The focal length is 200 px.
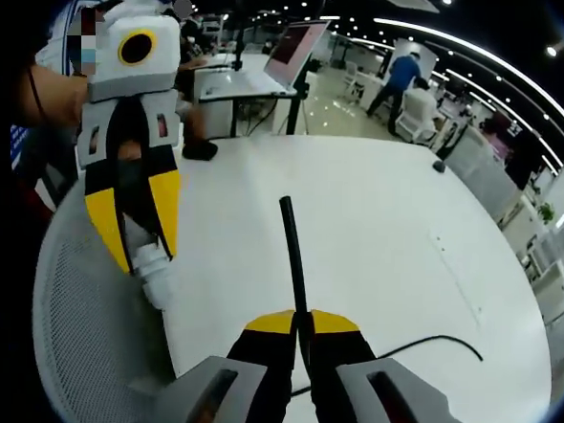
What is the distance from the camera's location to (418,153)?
2.530 feet

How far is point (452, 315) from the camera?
0.876 ft

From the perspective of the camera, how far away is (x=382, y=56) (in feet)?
12.234

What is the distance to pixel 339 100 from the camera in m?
3.764

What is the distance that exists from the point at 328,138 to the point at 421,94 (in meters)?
2.218

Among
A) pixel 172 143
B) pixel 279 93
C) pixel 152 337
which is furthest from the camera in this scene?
pixel 279 93

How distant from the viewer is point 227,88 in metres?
0.476

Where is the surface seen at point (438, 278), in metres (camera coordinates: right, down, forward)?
(0.341, 0.150, 0.329)

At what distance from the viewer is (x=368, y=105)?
3.346m

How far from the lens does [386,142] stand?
30.02 inches

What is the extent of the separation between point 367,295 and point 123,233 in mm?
339

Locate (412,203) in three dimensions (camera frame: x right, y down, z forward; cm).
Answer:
(37.2, -2.4, 49.3)

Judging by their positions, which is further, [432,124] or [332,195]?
[432,124]

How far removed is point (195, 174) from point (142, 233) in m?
0.185

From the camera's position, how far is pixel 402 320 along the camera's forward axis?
10.51 inches

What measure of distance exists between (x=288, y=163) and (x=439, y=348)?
1.810 ft

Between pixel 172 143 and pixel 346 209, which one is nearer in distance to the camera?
pixel 172 143

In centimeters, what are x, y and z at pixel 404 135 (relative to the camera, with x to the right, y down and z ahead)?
(166.9, -105.6, 226.5)

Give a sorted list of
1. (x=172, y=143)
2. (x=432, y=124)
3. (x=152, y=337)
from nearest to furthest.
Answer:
(x=172, y=143) < (x=152, y=337) < (x=432, y=124)

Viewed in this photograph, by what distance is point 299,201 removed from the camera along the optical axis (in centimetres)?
42.5

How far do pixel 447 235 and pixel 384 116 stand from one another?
11.868ft

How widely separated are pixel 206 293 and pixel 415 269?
1.303ft

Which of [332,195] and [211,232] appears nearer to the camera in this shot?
[211,232]
